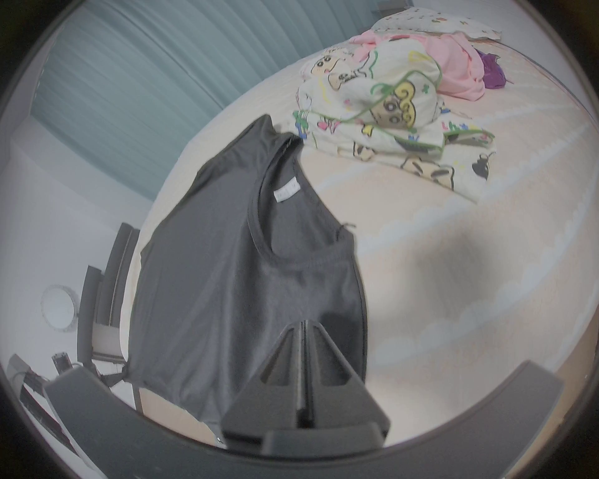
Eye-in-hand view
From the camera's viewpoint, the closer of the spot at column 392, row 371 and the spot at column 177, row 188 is the spot at column 392, row 371.
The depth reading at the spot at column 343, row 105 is 14 cm.
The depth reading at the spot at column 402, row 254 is 10 cm.
